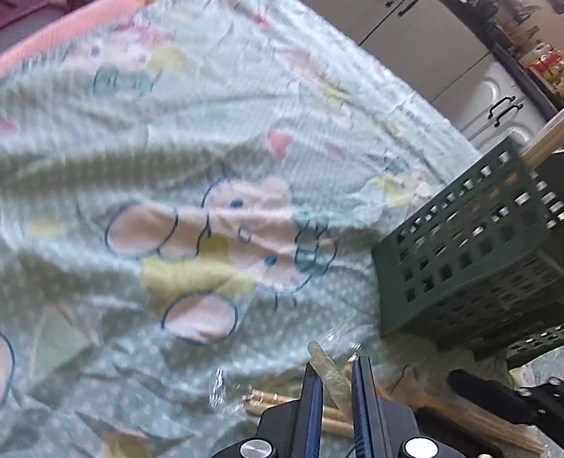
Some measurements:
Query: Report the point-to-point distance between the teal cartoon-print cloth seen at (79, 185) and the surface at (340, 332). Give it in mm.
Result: About 154 millimetres.
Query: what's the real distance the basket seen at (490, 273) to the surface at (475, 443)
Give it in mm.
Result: About 88 millimetres.
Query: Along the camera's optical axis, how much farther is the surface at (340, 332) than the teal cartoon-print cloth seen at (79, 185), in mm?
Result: About 39 millimetres.
